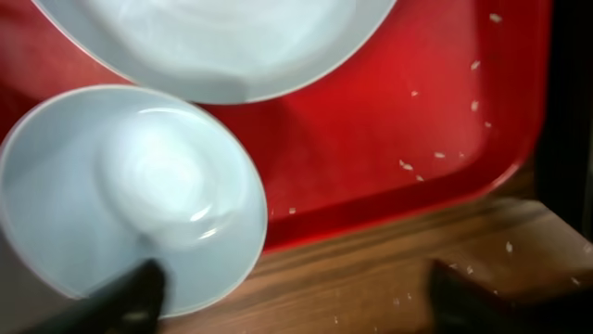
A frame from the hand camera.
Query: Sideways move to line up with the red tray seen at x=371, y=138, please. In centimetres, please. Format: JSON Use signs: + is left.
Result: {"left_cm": -5}
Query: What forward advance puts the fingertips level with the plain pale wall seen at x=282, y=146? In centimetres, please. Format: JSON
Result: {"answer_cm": null}
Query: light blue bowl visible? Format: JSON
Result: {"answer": true}
